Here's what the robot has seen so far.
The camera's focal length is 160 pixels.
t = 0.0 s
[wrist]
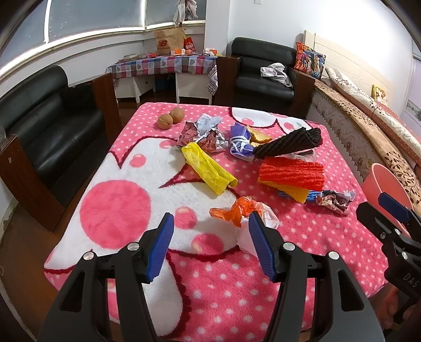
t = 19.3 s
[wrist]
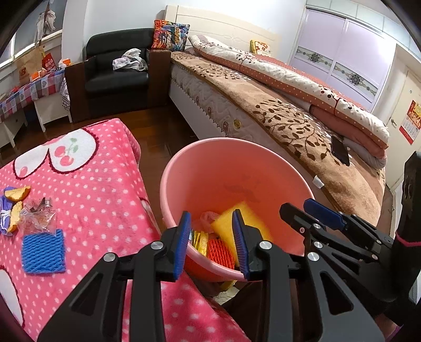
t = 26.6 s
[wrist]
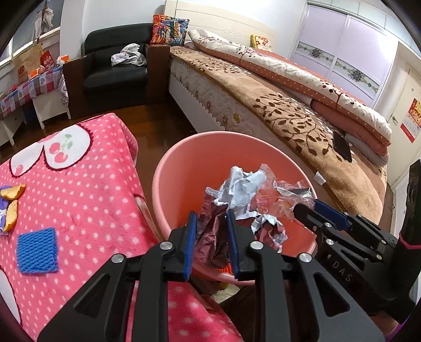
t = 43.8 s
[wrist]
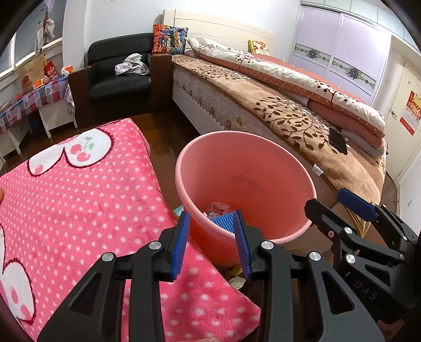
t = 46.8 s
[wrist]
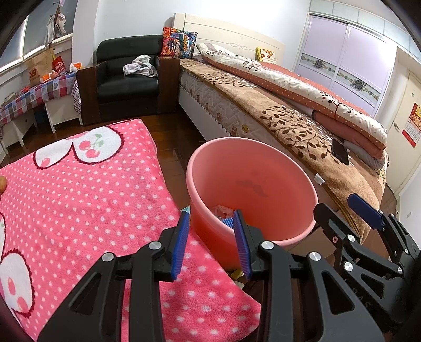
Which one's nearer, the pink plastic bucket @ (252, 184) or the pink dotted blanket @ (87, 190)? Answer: The pink dotted blanket
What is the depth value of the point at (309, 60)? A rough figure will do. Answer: 2021 mm
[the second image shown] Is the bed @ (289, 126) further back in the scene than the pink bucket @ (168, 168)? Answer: Yes
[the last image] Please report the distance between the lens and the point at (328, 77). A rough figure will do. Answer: 1839 mm
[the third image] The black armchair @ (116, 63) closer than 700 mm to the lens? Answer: No
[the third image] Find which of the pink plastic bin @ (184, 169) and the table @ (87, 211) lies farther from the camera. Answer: The pink plastic bin
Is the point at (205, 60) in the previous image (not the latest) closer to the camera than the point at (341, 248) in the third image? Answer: No
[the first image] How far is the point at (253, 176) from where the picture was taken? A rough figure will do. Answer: 250 mm
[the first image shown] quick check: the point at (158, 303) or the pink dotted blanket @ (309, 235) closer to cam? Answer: The point at (158, 303)
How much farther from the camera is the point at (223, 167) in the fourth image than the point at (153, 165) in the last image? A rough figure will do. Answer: 86 mm
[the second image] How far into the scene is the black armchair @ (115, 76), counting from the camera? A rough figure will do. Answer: 970 mm
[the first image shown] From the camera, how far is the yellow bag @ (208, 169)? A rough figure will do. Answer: 219 mm
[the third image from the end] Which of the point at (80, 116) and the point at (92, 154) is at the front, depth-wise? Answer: The point at (92, 154)
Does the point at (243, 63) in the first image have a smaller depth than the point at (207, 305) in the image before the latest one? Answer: No
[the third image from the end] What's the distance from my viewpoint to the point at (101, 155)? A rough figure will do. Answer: 211 mm
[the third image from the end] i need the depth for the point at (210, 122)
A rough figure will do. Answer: 786 mm
